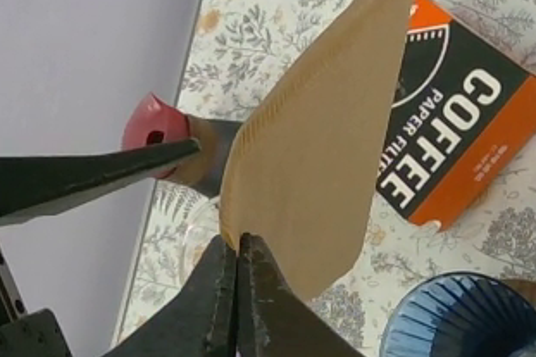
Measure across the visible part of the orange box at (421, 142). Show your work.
Actual size ≈ 12.9 cm
Edges: (383, 196), (492, 45)
Size in the image = √((492 - 383)² + (196 - 45)²) = 186 px
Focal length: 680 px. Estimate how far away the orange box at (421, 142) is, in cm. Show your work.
Distance from the camera = focal length × actual size / size in the image = 680 × 12.9 / 186 = 47.2 cm
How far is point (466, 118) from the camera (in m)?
0.462
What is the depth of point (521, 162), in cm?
48.6
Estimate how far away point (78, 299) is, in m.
0.867
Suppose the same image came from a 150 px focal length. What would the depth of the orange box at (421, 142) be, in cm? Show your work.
Distance from the camera = focal length × actual size / size in the image = 150 × 12.9 / 186 = 10.4 cm
